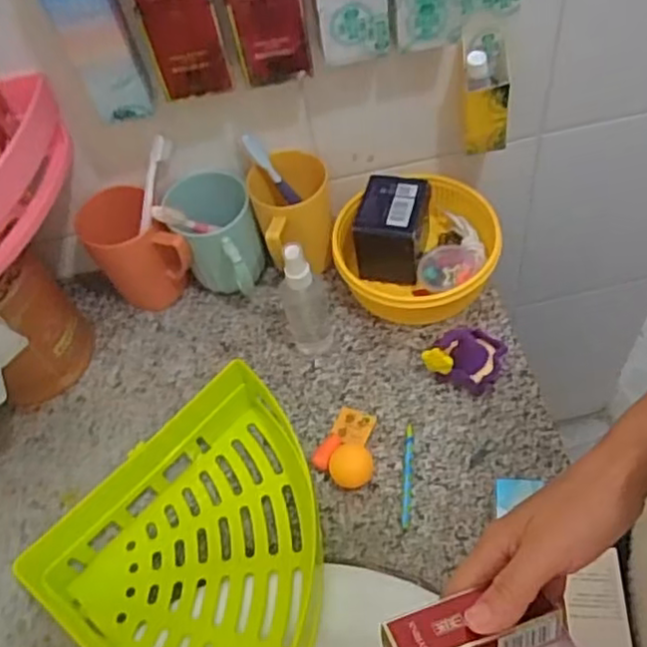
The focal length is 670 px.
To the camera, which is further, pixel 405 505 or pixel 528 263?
pixel 528 263

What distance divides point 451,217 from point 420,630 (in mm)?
488

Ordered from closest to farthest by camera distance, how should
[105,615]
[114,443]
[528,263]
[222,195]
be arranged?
[105,615], [114,443], [222,195], [528,263]

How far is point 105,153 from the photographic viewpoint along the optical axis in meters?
0.661

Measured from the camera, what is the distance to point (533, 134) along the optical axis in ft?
2.375

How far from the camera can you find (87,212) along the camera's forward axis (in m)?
0.658

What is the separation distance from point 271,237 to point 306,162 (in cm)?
9.4

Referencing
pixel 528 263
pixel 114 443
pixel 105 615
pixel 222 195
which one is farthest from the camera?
pixel 528 263

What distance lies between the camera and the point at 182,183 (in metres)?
0.704

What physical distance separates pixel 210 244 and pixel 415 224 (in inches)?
7.85

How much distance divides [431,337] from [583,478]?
346 mm

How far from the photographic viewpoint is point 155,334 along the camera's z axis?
71.7 centimetres

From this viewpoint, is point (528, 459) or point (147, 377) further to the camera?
point (147, 377)

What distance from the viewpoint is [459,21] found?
0.571 metres

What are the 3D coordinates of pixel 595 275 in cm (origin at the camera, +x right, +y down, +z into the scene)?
(40.3, -6.9, 95.3)

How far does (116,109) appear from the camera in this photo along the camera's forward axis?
57.6cm

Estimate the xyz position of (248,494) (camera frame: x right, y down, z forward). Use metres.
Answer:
(-0.062, 0.153, 0.597)

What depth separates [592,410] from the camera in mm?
1344

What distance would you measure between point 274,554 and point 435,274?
317 millimetres

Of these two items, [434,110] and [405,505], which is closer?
[405,505]

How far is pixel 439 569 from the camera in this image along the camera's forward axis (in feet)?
1.771

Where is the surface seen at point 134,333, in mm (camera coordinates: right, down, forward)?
(-189, 13, 721)

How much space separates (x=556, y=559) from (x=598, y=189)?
25.07 inches
